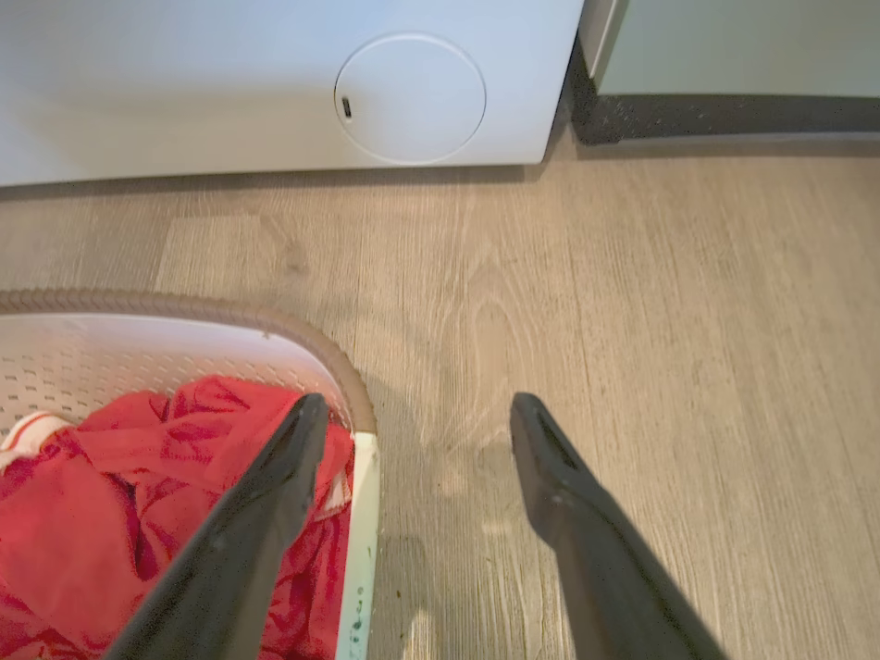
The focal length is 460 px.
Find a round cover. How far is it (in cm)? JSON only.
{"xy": [409, 98], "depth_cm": 33.5}
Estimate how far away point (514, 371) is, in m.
0.36
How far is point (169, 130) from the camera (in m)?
0.36
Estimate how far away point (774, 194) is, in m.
0.41
